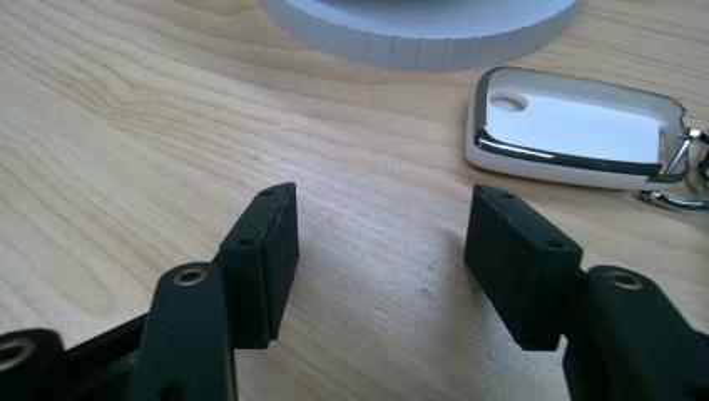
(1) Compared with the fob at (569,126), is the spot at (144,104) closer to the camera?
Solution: no
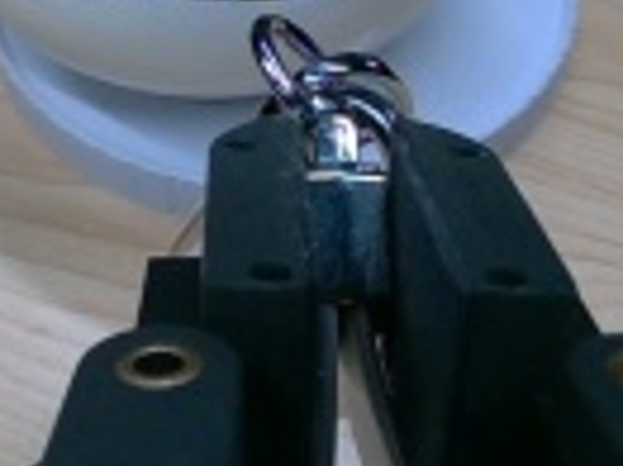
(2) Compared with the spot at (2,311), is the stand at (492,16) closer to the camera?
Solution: no
